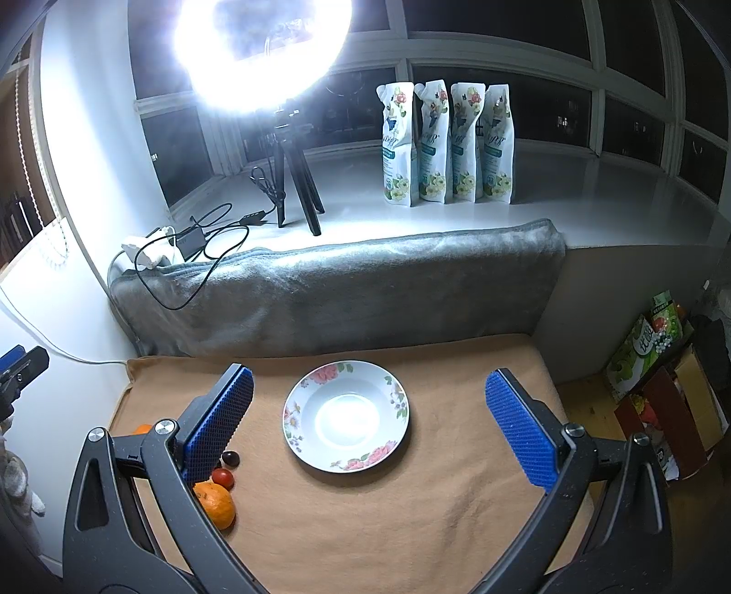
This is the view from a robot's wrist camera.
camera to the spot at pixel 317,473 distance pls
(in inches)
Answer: The camera is 12.8 inches from the spot at pixel 317,473.
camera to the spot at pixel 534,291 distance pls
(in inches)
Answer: The camera is 14.9 inches from the spot at pixel 534,291.
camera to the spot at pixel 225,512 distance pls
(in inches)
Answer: The camera is 9.6 inches from the spot at pixel 225,512.
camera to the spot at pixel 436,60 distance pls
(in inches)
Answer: The camera is 27.1 inches from the spot at pixel 436,60.
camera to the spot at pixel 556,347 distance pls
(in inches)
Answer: The camera is 19.1 inches from the spot at pixel 556,347.
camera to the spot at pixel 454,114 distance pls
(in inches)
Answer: The camera is 16.0 inches from the spot at pixel 454,114.
